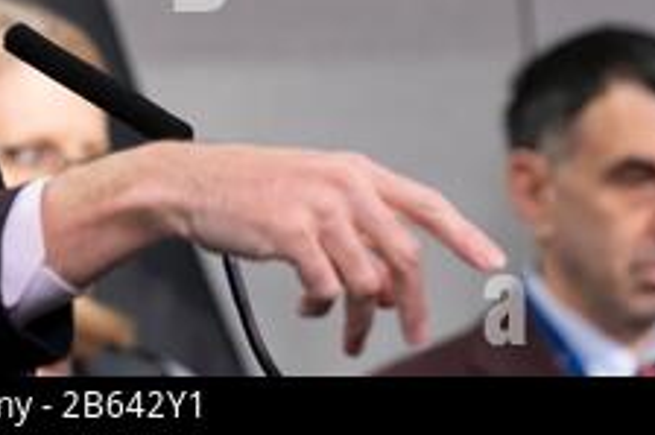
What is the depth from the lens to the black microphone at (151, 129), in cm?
270.1
